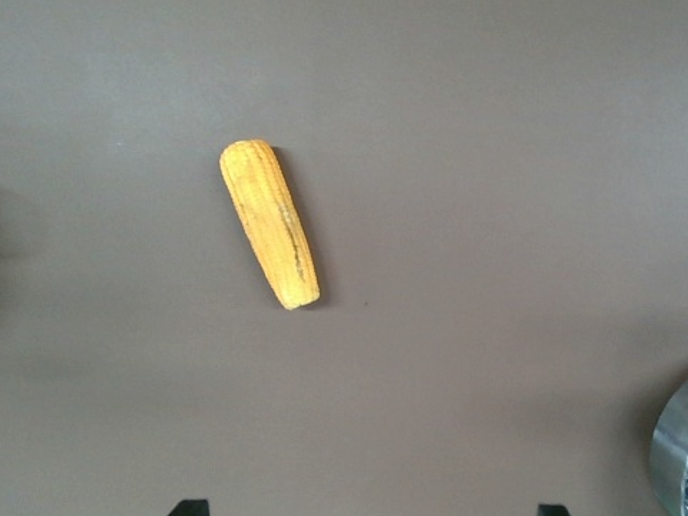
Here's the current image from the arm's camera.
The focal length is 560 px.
Input: The corn width? Reply in plain English.
Output: To fit around the corn, the fingers should spread 4.6 cm.
Input: What's the span of the corn along its longest direction? Reply in plain English.
Output: The longest visible dimension of the corn is 15.1 cm.
Input: Say the depth of the corn. Reply in plain English.
Output: The corn has a depth from the camera of 47.4 cm.
